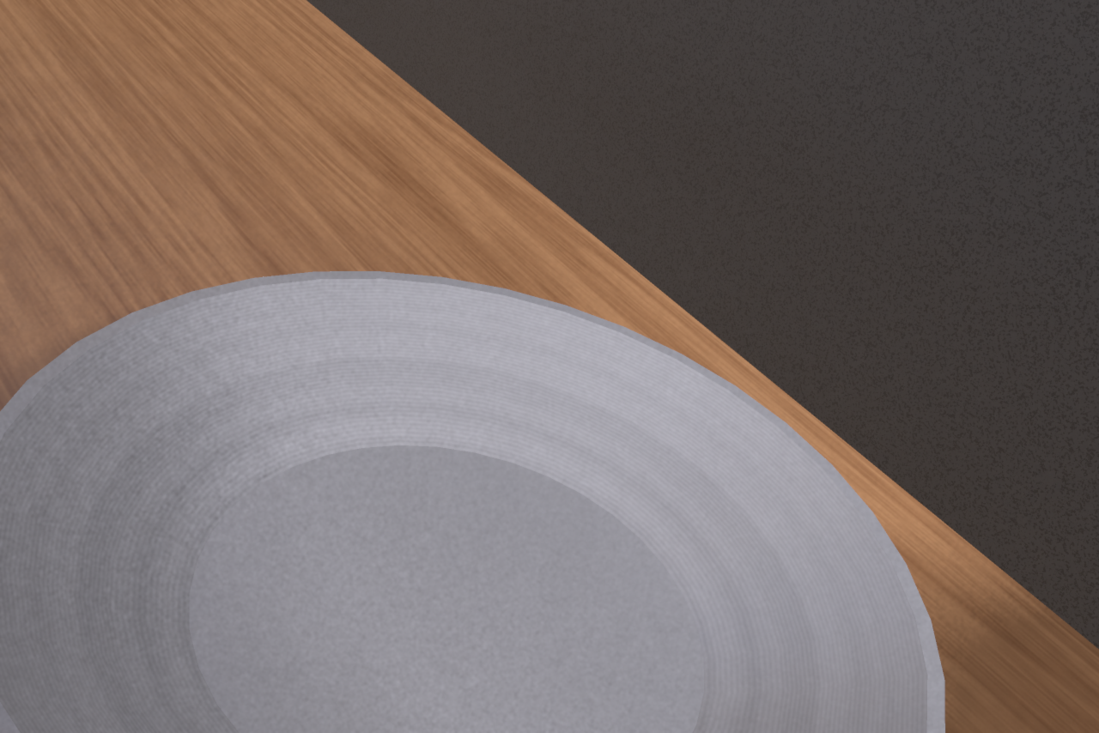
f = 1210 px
(1) I want to know how far the spot at x=440, y=296 is from the camera. Use inches.
Solution: 10.5
(2) Compared with the spot at x=891, y=328, is the spot at x=265, y=397 farther from the camera?
Solution: no
(3) How far apart are the spot at x=422, y=387 and the spot at x=736, y=234 in real space, point to point in inches?
Solution: 17.3
